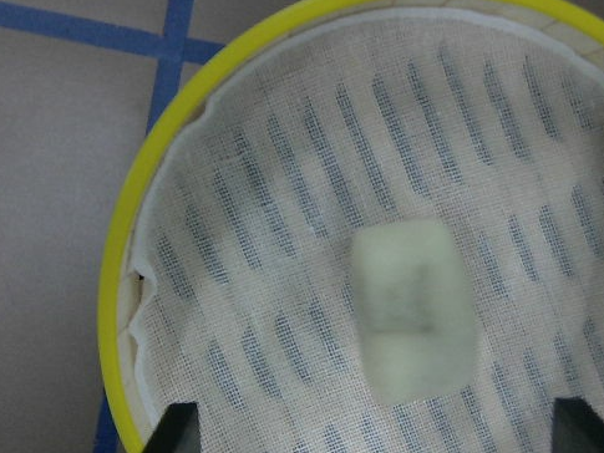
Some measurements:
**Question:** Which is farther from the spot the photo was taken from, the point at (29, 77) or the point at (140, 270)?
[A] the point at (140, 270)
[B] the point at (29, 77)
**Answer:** [B] the point at (29, 77)

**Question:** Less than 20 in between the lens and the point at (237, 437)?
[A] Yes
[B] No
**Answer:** [A] Yes

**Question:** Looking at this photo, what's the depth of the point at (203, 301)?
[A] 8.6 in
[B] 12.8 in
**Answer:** [A] 8.6 in

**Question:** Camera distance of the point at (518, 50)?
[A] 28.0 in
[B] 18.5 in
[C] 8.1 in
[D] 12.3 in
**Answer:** [C] 8.1 in

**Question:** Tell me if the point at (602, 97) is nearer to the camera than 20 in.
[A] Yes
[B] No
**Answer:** [A] Yes

